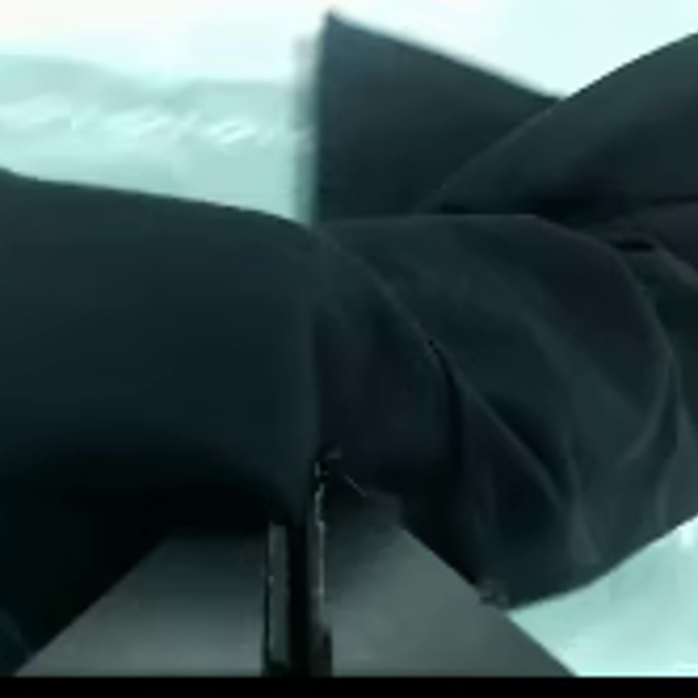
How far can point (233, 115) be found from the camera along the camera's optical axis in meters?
0.351

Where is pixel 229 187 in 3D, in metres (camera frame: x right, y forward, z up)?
(-0.041, 0.346, 0.056)

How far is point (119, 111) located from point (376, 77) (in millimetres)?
107

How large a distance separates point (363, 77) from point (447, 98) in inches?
1.46

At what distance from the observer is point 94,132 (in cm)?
31.9

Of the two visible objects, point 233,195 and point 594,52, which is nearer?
point 233,195

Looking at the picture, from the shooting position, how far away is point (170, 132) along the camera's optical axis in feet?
1.100

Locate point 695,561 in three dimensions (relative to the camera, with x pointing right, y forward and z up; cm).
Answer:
(15.7, 46.5, -9.6)

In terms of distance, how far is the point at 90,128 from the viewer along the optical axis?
12.54 inches

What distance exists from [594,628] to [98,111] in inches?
11.15

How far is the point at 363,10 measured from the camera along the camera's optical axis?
0.393 m

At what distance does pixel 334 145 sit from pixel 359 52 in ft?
0.136

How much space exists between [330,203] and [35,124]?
0.352ft

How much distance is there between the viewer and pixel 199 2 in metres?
0.350

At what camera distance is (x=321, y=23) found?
0.380 m

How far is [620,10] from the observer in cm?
48.7

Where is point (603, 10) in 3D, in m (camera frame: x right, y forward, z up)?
(0.120, 0.479, 0.160)

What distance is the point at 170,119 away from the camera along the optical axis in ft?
1.102

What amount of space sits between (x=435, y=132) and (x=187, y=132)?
103 millimetres

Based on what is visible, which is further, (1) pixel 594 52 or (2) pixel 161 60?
(1) pixel 594 52

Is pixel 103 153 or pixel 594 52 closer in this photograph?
pixel 103 153
